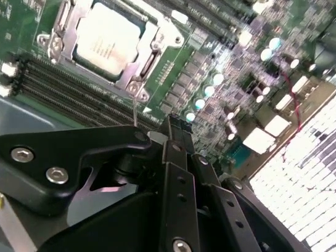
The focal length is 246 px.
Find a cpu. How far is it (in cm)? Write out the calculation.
Location: (108, 40)
Edge pixels: (82, 27), (134, 58)
Span in pixels = √((134 - 82)² + (58 - 27)²) = 61 px
Actual span ≈ 4.5 cm
Distance = focal length × actual span / span in pixels = 246 × 4.5 / 61 = 18.1 cm
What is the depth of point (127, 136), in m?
0.108
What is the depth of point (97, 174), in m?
0.106
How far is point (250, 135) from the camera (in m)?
0.208
